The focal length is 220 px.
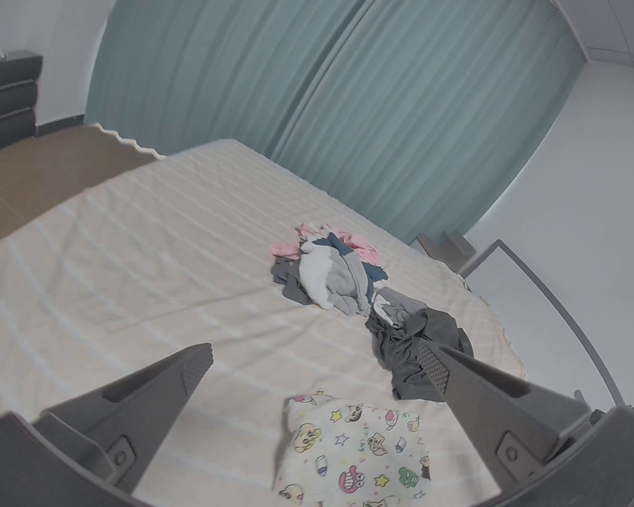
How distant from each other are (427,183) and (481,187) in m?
0.528

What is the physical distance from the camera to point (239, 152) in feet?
3.477

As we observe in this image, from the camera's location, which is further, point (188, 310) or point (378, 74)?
point (378, 74)

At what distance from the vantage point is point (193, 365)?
0.083m

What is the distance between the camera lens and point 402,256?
122.1 cm

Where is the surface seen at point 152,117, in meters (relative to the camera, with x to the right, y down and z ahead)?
(-1.187, -0.964, 1.175)

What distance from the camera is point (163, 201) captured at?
20.29 inches

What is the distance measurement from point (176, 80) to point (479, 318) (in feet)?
7.584

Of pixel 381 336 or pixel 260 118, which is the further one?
pixel 260 118

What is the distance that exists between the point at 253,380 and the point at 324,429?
0.468ft

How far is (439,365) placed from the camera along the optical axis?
0.080m

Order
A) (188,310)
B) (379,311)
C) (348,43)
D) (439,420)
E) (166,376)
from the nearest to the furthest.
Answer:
(166,376) < (188,310) < (439,420) < (379,311) < (348,43)

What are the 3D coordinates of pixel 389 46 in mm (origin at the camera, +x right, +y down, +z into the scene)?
(439, -1218, 945)

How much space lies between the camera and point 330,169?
4.696 feet

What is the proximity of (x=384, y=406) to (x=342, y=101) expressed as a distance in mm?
1464

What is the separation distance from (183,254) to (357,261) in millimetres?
455

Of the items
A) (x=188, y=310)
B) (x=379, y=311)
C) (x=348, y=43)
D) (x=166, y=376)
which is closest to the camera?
(x=166, y=376)

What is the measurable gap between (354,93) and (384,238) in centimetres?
90.4

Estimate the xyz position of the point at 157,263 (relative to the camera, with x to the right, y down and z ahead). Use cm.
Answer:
(-32.9, 2.4, 39.3)

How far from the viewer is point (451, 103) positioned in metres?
1.132

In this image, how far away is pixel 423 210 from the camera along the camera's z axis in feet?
5.324

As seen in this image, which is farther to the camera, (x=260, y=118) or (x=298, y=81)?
(x=260, y=118)

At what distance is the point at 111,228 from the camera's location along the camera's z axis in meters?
0.369
